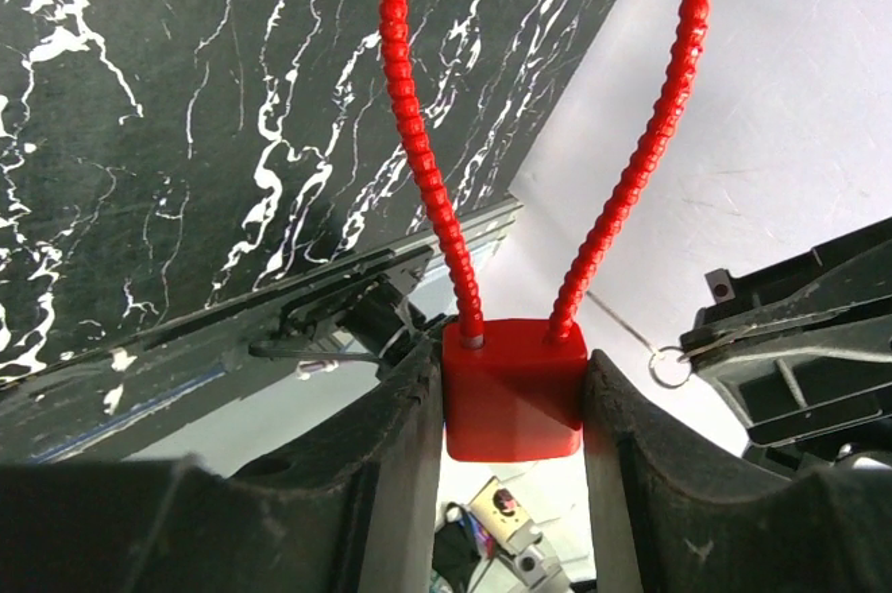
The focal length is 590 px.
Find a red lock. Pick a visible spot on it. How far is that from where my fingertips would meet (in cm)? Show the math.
Where the fingertips would meet: pixel (513, 344), depth ≈ 14.9 cm
Red lock: pixel (510, 380), depth ≈ 12.9 cm
Forward = object depth - fingertip depth = 12.9 - 14.9 = -2.0 cm
Right of the fingertips ≈ 0.0 cm
Down from the fingertips ≈ 0.6 cm
Total distance = √(forward² + right² + down²) = √((-2.0)² + 0.0² + 0.6²) = 2.1 cm
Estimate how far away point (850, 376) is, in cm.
22.1
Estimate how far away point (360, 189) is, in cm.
44.7
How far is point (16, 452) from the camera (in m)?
0.337
